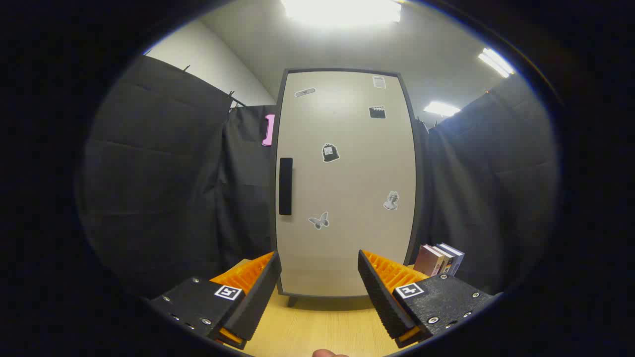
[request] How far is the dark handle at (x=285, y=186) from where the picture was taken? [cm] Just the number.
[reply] 35.5
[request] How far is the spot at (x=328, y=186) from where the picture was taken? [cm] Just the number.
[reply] 37.3
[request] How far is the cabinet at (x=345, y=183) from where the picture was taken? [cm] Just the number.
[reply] 37.1
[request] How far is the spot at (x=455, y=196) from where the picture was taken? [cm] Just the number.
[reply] 75.4
